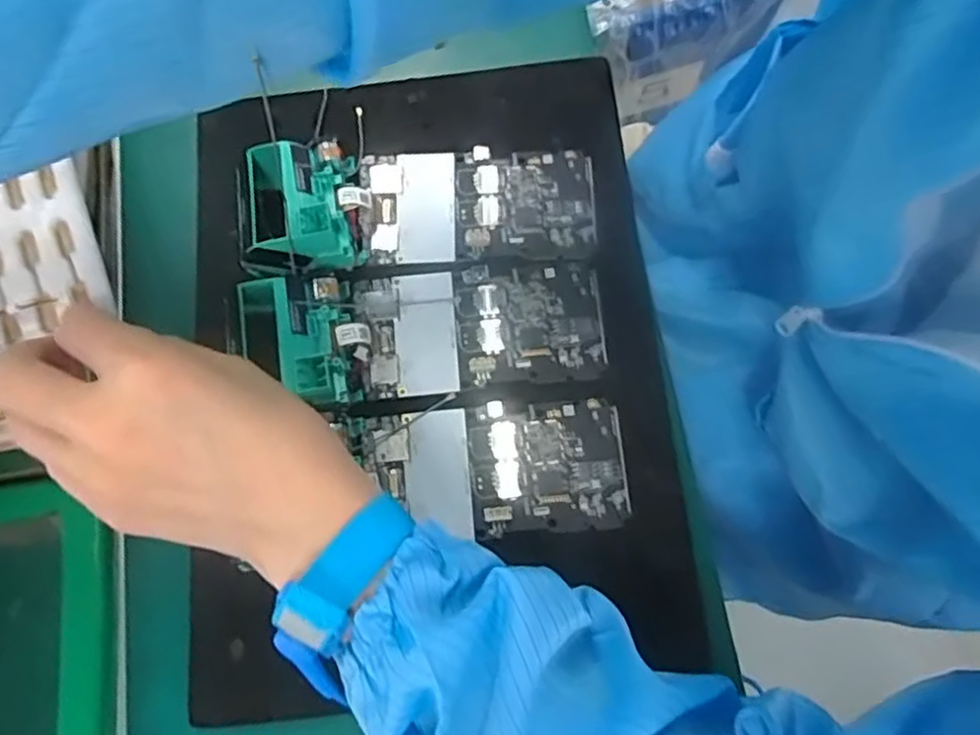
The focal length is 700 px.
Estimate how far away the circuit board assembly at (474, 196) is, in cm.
37.7
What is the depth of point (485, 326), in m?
0.340
